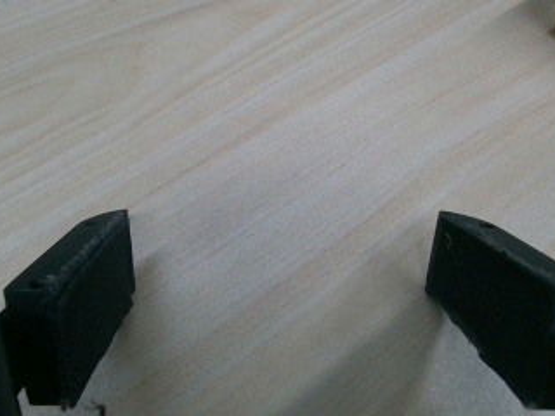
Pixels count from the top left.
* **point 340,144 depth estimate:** 132 mm
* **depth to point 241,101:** 138 mm
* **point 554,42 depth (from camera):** 164 mm
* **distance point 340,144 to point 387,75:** 40 mm
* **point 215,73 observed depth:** 144 mm
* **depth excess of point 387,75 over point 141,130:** 20 mm
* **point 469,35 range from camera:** 163 mm
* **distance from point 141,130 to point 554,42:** 171 mm
